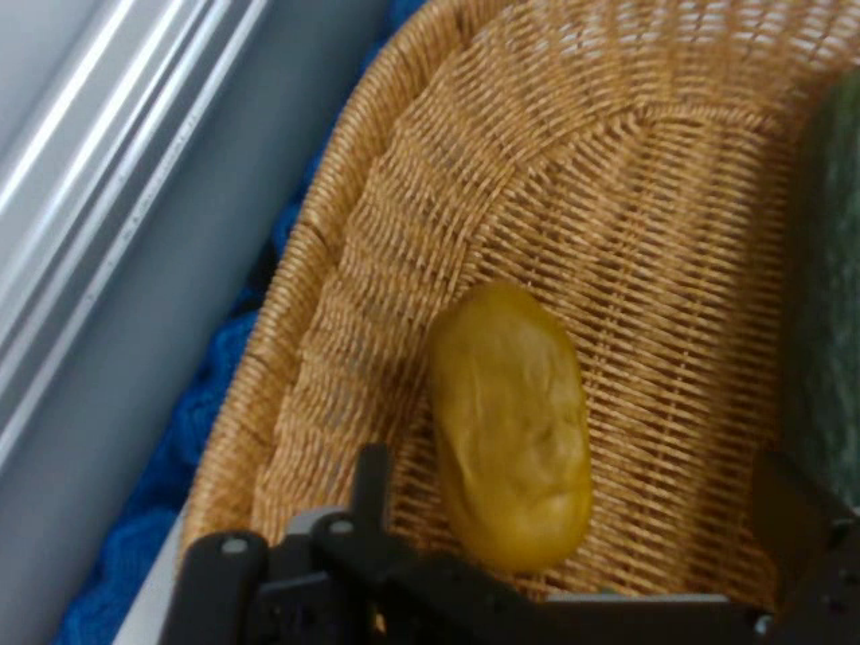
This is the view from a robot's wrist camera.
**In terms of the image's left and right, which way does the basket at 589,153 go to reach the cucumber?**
right

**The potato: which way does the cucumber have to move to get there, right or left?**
left

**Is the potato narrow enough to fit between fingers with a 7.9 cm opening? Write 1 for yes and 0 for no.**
1

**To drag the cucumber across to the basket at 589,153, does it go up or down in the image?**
up

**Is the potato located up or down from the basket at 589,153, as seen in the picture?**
down

